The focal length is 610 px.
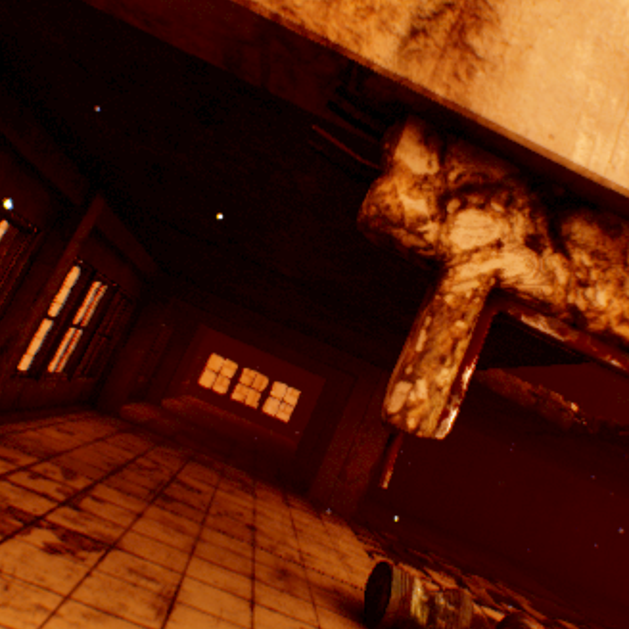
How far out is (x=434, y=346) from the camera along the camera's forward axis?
5.65 ft

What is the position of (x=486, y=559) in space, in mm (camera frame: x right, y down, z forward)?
(3776, 5268, 13271)

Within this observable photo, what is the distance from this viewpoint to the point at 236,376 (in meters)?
26.2

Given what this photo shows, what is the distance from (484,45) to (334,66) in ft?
1.42

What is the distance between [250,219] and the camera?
5014 mm

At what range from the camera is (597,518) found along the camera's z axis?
54.8ft

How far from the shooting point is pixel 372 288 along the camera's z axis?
18.0ft

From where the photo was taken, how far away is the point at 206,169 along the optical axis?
4219mm

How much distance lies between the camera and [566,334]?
1822 millimetres

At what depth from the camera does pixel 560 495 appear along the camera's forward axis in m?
16.7

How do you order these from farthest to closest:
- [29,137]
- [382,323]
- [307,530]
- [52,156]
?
[307,530] → [382,323] → [52,156] → [29,137]

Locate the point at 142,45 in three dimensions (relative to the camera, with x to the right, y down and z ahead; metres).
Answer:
(-0.76, -1.22, 2.79)

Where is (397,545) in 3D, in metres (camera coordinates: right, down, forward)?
(1.55, 4.11, 11.10)

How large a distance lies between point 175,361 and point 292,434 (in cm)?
1080

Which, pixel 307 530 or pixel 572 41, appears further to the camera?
pixel 307 530

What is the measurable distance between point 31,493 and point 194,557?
1.38 meters

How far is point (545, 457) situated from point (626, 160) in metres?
15.1

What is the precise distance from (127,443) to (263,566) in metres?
3.92

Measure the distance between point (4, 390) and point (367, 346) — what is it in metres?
4.88

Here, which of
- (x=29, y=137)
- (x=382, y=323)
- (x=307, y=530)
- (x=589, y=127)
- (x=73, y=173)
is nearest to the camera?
(x=589, y=127)

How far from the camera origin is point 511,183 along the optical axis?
1808mm

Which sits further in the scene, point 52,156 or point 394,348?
point 394,348

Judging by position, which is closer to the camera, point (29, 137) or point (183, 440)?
point (29, 137)
